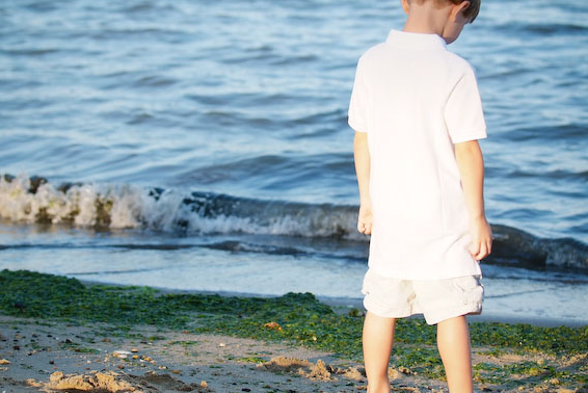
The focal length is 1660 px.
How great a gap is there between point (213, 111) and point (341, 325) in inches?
553

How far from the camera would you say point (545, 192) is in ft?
51.0

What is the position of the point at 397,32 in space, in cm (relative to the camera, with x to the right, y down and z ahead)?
(34, -54, 547)

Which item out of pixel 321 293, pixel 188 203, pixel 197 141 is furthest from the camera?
pixel 197 141

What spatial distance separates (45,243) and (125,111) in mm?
8765

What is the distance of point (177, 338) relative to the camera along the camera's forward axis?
754 centimetres

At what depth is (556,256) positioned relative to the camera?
13.0 m

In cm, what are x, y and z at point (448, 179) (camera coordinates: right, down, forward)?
(49, -5, 530)

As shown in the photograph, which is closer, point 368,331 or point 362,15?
point 368,331

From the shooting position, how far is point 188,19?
31651mm

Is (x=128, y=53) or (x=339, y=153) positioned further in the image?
(x=128, y=53)

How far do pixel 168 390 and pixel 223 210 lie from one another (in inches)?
396

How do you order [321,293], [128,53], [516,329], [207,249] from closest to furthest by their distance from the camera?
[516,329]
[321,293]
[207,249]
[128,53]

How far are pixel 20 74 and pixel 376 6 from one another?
838 centimetres

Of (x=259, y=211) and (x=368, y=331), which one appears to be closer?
(x=368, y=331)

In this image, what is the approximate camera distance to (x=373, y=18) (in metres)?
30.5

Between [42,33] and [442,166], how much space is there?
26150mm

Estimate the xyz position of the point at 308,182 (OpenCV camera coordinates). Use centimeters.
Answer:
(14, -14, 1703)

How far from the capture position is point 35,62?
90.0 feet

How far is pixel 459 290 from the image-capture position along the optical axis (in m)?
5.24

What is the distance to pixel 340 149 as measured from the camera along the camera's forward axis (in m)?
18.9

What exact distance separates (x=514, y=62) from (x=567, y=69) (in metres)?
1.04

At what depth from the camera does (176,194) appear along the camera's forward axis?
1615 centimetres
